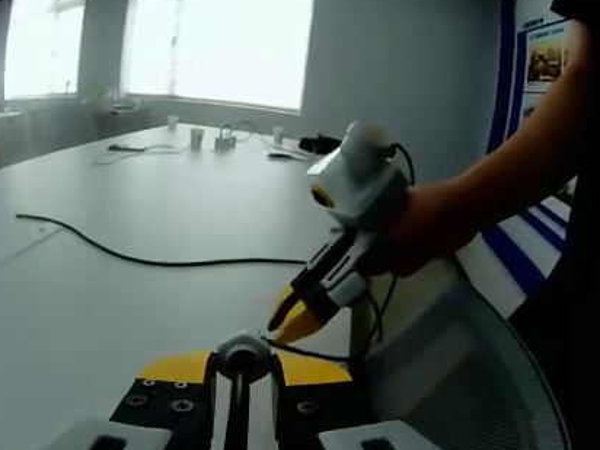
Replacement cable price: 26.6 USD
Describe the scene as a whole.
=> A person on the right holds a gray and white handheld gripper with yellow tips beside a large pale table. Another gripper's jaws are in the foreground holding a small rounded object. Bright windows, a gray wall and a few cups and cables on the table are in the background.
From the viewpoint of this shot, is the spot at (241, 354) under 7 centimetres away? (yes/no)
=> no
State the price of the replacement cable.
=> The replacement cable costs 26.6 USD.
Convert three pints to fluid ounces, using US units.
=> 48 US fluid ounces.
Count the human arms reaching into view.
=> Just one.
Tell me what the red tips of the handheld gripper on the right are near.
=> The tips are yellow, not red; they're near a black cable.
